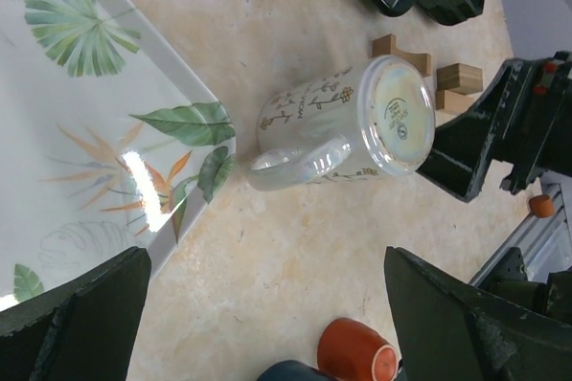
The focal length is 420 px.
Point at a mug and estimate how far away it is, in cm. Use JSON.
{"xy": [344, 130], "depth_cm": 27.5}
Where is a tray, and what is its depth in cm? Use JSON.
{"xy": [42, 133], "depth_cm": 25.6}
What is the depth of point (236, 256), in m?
0.346
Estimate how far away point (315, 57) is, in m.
0.403
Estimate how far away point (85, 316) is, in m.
0.097
